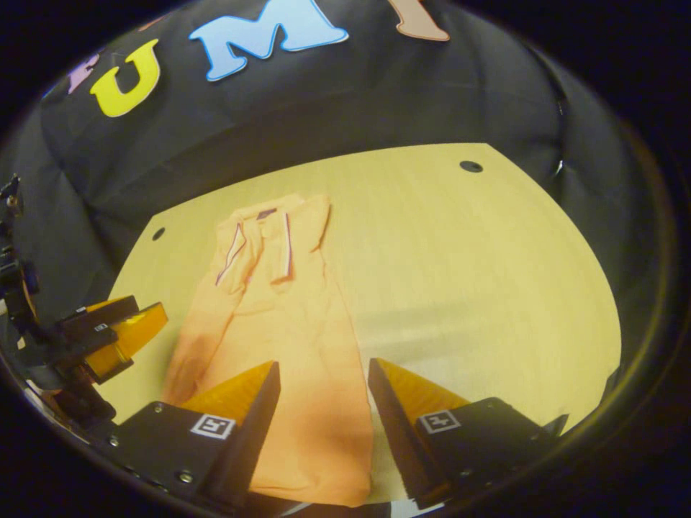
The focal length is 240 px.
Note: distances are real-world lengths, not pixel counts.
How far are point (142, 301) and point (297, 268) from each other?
1.247 ft

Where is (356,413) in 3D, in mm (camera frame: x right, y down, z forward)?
(17, 182, 191)

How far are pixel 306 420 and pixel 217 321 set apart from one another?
0.202 m

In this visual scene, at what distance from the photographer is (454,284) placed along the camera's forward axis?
0.898 feet

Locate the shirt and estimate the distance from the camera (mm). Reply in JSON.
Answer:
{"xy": [283, 338], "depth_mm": 265}

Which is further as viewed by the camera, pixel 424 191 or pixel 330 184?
pixel 330 184

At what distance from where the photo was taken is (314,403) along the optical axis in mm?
204

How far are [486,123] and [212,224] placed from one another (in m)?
0.811

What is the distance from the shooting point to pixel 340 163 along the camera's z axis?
1.832ft

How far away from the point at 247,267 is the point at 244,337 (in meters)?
0.130

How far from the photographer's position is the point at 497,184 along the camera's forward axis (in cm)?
38.7

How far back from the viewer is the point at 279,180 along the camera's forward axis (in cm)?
56.1

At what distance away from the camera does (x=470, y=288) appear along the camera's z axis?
0.264 meters

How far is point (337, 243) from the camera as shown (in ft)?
1.195

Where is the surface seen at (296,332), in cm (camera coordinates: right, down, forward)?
(-6.0, 10.4, 26.9)

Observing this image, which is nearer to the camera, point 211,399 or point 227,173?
point 211,399

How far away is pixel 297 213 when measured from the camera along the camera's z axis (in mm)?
427

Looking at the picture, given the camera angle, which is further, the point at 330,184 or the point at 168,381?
the point at 330,184
